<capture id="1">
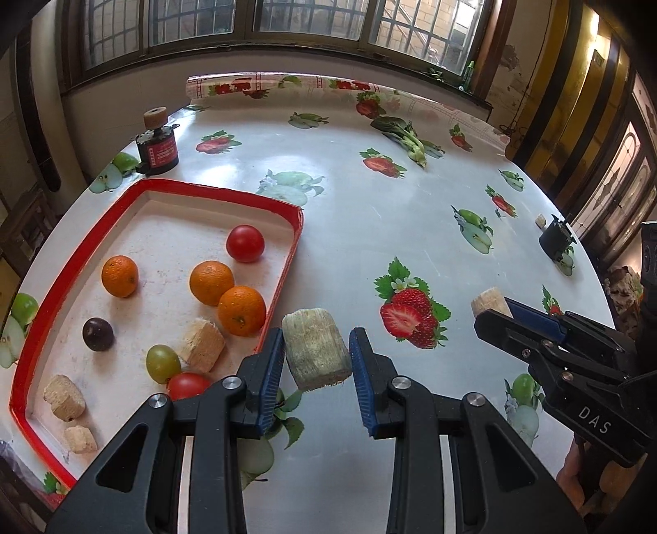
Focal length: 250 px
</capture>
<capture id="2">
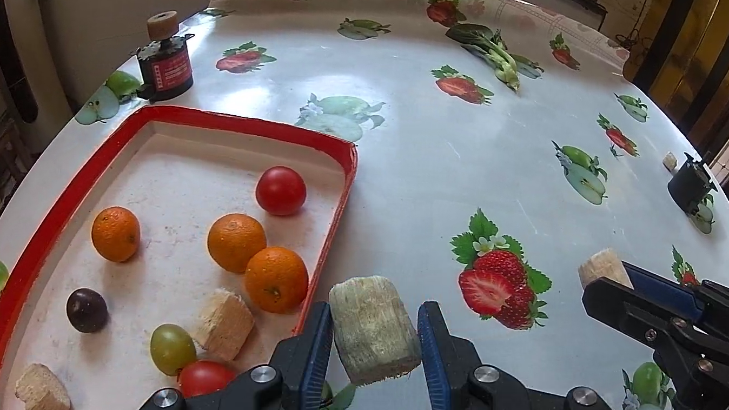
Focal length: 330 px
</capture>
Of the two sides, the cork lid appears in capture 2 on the left.
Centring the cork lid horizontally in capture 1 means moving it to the right.
